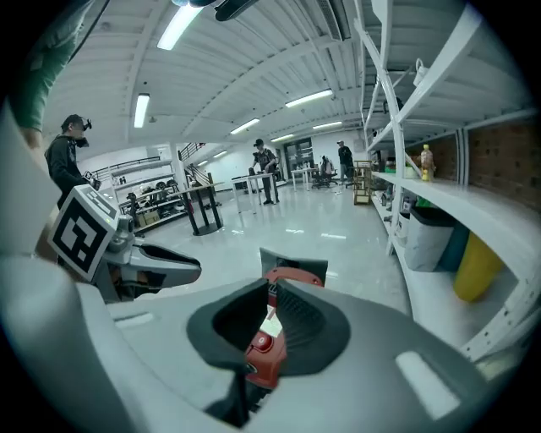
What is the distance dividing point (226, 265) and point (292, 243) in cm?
69.9

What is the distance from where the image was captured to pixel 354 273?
76.1cm

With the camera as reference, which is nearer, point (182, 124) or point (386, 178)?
point (386, 178)

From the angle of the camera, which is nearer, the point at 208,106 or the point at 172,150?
the point at 208,106

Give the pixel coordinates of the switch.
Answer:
(264,342)

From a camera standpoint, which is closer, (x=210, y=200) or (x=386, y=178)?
(x=386, y=178)

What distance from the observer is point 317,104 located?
326.3cm

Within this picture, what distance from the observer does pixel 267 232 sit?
1712 mm

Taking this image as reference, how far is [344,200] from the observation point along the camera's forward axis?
8.419ft

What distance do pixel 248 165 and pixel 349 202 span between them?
411.4cm

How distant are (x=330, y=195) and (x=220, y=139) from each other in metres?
4.79

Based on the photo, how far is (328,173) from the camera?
4.38m

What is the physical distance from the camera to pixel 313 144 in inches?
200.30

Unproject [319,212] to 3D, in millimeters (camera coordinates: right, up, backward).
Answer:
(825, 58, -2083)

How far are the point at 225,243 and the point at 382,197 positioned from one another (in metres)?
2.16

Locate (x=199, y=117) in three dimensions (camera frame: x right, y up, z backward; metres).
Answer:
(-2.012, 2.788, -2.764)

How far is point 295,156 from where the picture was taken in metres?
5.24

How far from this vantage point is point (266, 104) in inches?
120.87
